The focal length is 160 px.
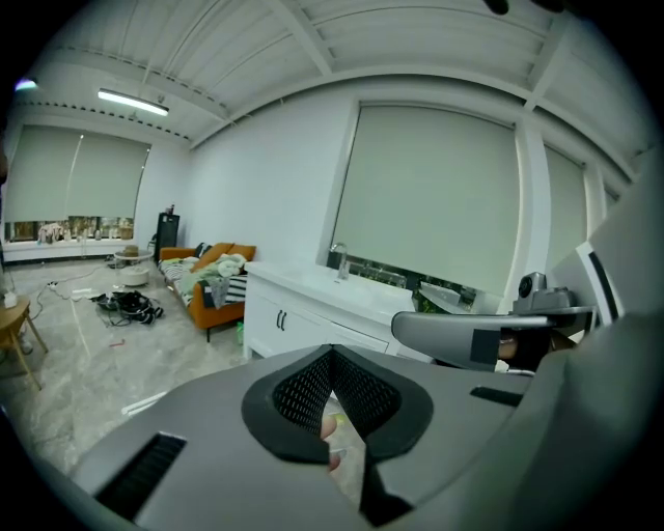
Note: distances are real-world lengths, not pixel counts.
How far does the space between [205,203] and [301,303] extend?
2.646 m

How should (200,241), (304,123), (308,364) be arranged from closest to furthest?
1. (308,364)
2. (304,123)
3. (200,241)

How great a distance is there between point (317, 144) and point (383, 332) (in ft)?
5.271

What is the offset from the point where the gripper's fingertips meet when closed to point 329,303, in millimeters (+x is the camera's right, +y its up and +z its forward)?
(-12, -116, 605)

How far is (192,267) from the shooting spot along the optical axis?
5.113ft

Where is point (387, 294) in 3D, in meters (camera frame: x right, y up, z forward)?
(0.386, -0.183, 1.012)

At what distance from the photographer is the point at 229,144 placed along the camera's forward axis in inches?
73.76

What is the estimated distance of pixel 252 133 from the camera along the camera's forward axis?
1.648m

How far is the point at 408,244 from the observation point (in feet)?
3.839

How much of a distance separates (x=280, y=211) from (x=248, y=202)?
1.825 feet

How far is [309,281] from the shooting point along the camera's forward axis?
902 mm

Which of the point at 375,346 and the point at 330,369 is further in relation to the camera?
the point at 375,346

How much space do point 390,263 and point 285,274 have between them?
32.69 inches

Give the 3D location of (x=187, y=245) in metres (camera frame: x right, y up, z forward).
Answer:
(-2.889, 0.439, 2.510)

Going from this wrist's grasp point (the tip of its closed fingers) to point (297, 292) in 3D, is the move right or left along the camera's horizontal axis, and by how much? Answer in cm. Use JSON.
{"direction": "left", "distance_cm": 18.6}

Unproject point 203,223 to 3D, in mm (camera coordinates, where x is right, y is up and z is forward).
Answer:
(-2098, 724, 2146)

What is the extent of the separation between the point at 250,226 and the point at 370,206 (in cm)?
130.2

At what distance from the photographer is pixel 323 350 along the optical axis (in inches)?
3.82

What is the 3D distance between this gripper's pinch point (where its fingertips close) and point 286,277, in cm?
75.9

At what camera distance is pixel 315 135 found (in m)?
1.258

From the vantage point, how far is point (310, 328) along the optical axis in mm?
809

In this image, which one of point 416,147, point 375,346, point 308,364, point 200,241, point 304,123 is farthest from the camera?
point 200,241

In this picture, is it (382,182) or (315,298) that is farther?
(382,182)

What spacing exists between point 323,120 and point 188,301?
2.083 m

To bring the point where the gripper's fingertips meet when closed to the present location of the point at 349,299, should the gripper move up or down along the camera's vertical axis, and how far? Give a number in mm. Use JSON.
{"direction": "down", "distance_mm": 99}

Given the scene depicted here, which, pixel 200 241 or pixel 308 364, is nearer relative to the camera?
pixel 308 364

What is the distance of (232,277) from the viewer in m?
1.248
